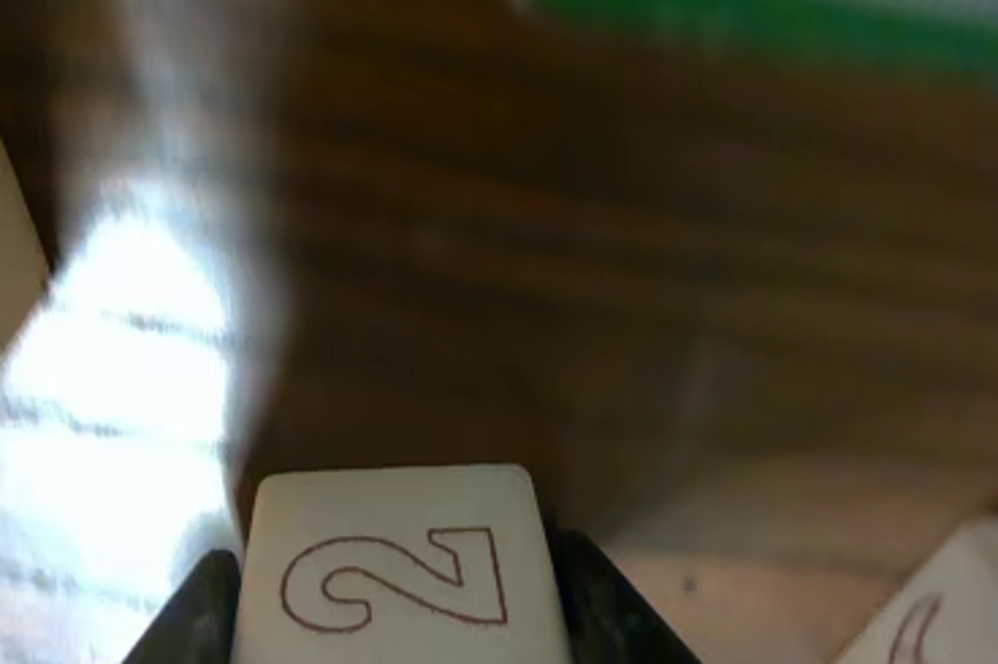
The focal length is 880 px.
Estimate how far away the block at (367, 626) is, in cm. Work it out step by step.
Actual size: about 2.9 cm
Endpoints: (237, 626), (562, 626)
Size in the image = 562 - 237 = 325 px
Distance from the camera = focal length * actual size / size in the image = 880 * 2.9 / 325 = 7.9 cm
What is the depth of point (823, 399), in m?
0.093
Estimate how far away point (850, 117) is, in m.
0.078
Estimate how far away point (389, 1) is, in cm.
7.4
